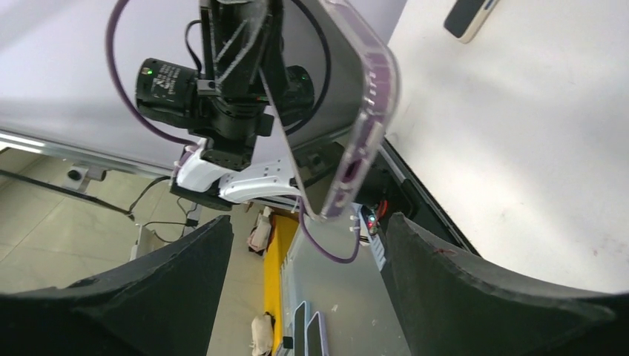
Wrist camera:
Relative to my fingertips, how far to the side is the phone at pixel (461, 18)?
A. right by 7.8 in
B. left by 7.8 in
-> A. right by 7.8 in
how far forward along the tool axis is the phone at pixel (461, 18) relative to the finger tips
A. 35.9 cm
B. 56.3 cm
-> A. 35.9 cm
